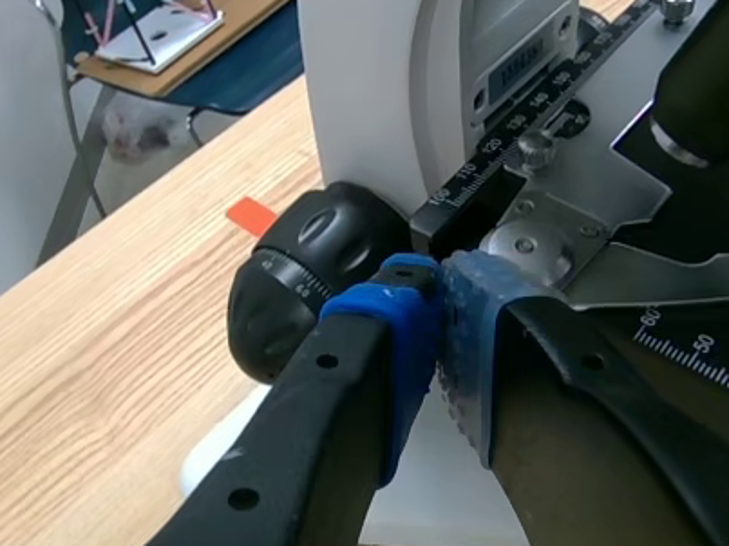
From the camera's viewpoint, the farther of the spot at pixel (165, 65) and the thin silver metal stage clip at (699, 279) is the spot at pixel (165, 65).
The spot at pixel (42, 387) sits 376 mm from the camera.
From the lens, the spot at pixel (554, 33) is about 195 mm away.
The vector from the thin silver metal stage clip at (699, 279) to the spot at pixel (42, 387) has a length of 344 mm.
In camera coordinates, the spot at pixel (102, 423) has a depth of 355 mm.
